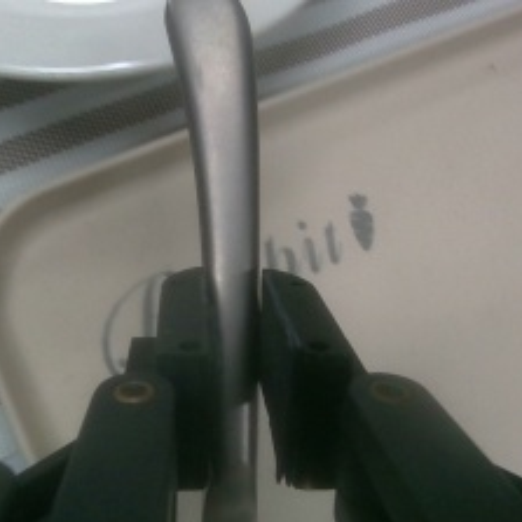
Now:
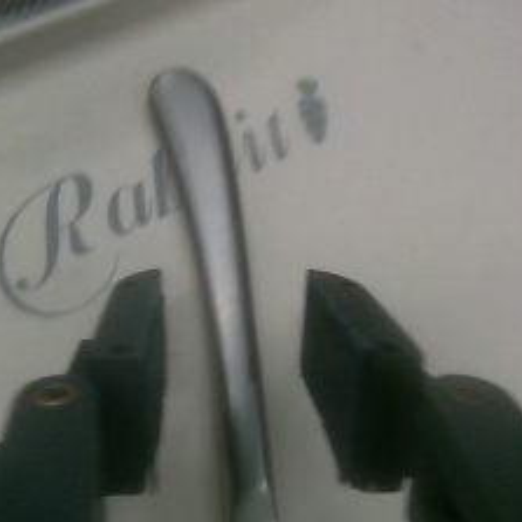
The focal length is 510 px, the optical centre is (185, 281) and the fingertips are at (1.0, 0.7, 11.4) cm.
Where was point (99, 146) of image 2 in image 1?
[181, 248]
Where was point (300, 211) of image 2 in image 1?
[350, 308]
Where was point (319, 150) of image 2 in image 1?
[367, 255]
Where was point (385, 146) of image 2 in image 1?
[423, 253]
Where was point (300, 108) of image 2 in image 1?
[351, 219]
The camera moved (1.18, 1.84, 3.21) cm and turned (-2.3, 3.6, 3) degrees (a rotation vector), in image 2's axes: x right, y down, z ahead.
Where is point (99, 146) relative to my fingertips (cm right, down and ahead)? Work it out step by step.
In image 1: (181, 248)
Lens distortion: small
Without the rotation = (181, 248) rotated by (2.3, -3.6, -3) degrees = (147, 228)
Shift in y = 228 − 146 = 82 px
Pixels from centre = 228 − 281 = -53 px
Depth = (focal length × move down − pixels from centre × move ahead) / shift = (510 × 1.84 − (-53) × 3.21) / 82 = (938.4 − (-170.13)) / 82 = 1108.53 / 82 = 13.5 cm
Right of the camera = (x − centre x) × depth / focal length = (99 − 185) × 13.5 / 510 = -2.3 cm
Down from the camera = (y − centre y) × depth / focal length = (146 − 281) × 13.5 / 510 = -3.6 cm
From the fingertips = (right, down, depth) − fingertips = (-2.3, -3.6, 13.5) − (1.0, 0.7, 11.4) = (-3.3, -4.3, 2.1) cm
Would closing now pinch that exact spot? no
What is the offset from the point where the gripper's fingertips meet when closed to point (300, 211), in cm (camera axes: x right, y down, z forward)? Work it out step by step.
In image 1: (350, 308)
Lens distortion: small
Without the rotation = (350, 308) rotated by (2.3, -3.6, -3) degrees = (316, 280)
Shift in y = 280 − 211 = 69 px
Pixels from centre = 280 − 281 = -1 px
Depth = (focal length × move down − pixels from centre × move ahead) / shift = (510 × 1.84 − (-1) × 3.21) / 69 = (938.4 − (-3.21)) / 69 = 941.61 / 69 = 13.6 cm
Right of the camera = (x − centre x) × depth / focal length = (300 − 185) × 13.6 / 510 = 3.1 cm
Down from the camera = (y − centre y) × depth / focal length = (211 − 281) × 13.6 / 510 = -1.9 cm
From the fingertips = (right, down, depth) − fingertips = (3.1, -1.9, 13.6) − (1.0, 0.7, 11.4) = (2.1, -2.6, 2.2) cm
Would closing now pinch that exact spot? no
